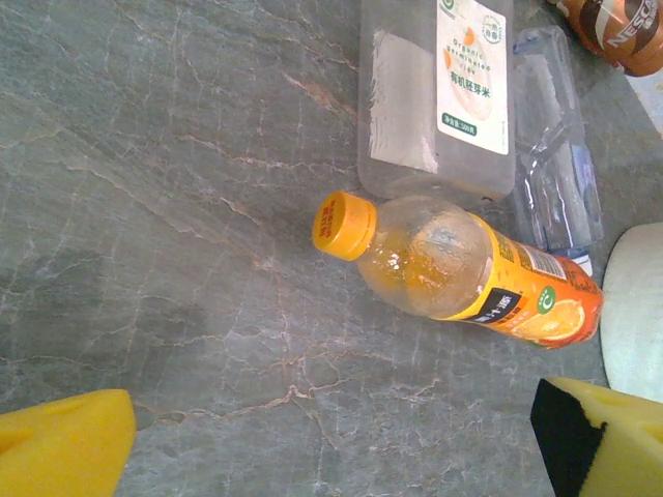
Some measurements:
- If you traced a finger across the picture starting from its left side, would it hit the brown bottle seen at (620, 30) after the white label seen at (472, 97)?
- yes
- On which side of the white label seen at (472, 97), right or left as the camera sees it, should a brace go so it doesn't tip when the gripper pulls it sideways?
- left
